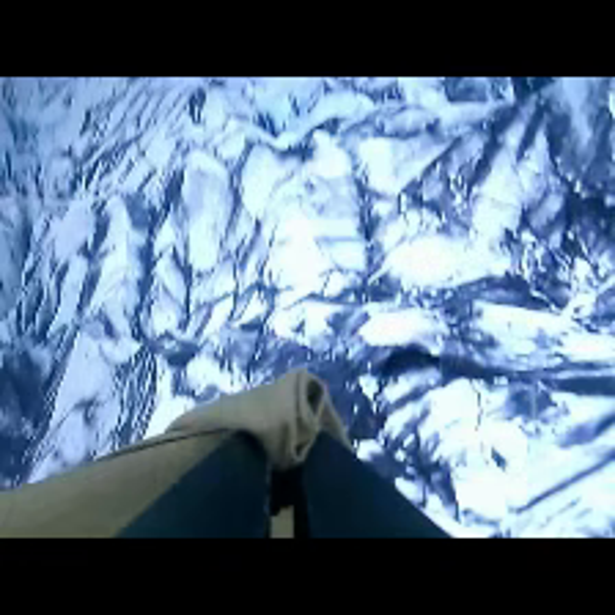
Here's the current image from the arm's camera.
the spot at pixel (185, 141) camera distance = 32.3 cm
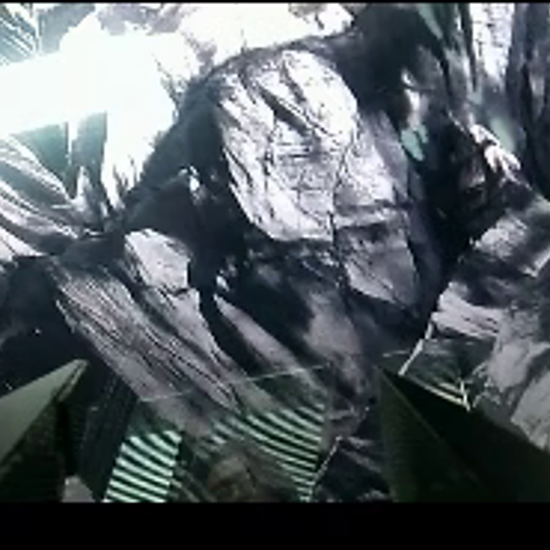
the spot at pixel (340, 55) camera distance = 26.0 cm
